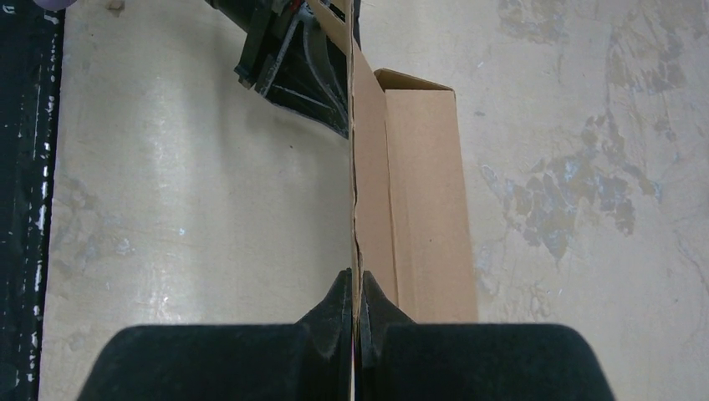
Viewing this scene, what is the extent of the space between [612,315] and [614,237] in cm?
7.6

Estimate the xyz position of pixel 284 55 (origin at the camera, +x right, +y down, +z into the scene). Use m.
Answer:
(-0.051, -0.099, 0.239)

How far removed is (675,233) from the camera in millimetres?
372

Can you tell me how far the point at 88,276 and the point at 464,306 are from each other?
0.279m

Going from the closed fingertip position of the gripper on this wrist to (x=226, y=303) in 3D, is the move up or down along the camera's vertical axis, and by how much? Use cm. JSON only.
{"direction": "down", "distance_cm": 5.3}

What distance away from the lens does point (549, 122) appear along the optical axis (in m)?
0.367

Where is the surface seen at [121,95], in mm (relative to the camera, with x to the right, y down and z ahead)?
(-203, -93, 303)

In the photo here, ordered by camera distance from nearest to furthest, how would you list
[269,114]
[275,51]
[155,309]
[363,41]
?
[275,51] → [155,309] → [269,114] → [363,41]

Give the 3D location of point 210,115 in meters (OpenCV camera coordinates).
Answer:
(-0.131, -0.078, 0.313)

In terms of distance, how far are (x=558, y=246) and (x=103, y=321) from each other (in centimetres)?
39.6

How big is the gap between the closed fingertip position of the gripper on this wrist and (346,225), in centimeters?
17.0

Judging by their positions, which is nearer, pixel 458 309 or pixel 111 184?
pixel 458 309

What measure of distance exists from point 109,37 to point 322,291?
0.934 feet

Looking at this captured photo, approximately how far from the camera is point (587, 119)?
1.232 ft

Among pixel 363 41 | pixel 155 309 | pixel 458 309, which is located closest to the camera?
pixel 458 309

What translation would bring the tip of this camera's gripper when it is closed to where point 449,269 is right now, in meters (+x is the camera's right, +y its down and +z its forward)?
(0.053, 0.011, 0.063)

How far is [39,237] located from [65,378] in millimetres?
108

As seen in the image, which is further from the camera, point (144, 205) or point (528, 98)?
point (528, 98)

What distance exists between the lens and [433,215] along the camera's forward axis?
8.57 inches

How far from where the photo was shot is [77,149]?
0.291 m

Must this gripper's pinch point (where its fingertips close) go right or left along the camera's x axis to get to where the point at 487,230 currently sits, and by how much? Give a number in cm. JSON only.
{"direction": "right", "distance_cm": 11.9}

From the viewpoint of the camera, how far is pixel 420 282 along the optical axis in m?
0.212

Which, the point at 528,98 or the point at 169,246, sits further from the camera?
the point at 528,98

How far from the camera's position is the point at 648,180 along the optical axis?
376 millimetres

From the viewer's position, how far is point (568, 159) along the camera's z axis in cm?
36.4

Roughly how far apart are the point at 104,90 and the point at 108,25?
0.198ft

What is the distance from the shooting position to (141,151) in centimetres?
29.9
